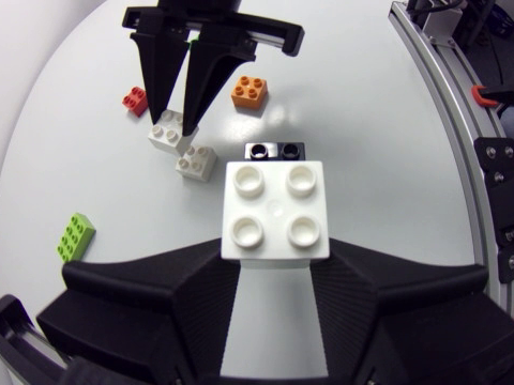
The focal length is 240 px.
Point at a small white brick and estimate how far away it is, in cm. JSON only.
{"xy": [193, 165], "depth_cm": 22.6}
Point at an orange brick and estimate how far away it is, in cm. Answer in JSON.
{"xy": [250, 90], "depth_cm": 25.6}
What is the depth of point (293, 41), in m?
0.14
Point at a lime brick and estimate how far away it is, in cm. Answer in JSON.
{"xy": [78, 233], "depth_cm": 21.0}
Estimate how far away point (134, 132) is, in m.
0.27
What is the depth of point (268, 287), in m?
0.20
